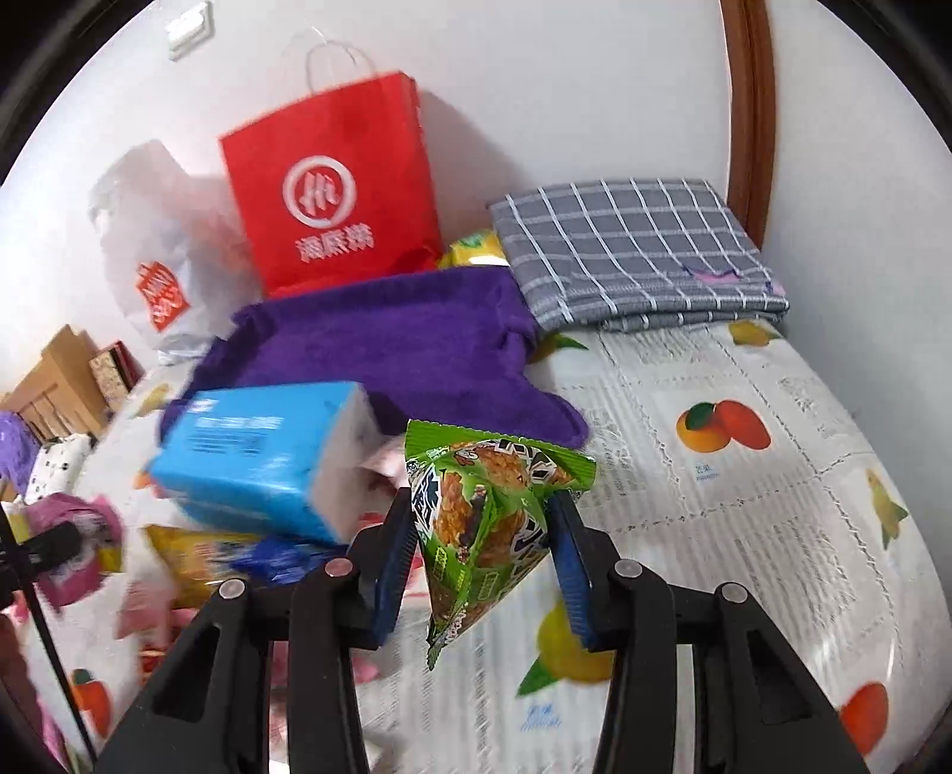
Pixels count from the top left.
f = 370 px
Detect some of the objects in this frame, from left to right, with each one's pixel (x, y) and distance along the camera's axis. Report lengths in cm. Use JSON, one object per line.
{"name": "yellow snack bag", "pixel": [197, 561], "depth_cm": 13.4}
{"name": "blue tissue pack", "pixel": [284, 459], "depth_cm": 16.9}
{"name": "red paper bag", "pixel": [332, 187], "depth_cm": 32.0}
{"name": "purple towel", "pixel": [451, 346], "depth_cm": 32.4}
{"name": "yellow snack bag", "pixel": [482, 247], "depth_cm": 39.6}
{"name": "gray plaid cloth", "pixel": [630, 254], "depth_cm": 36.3}

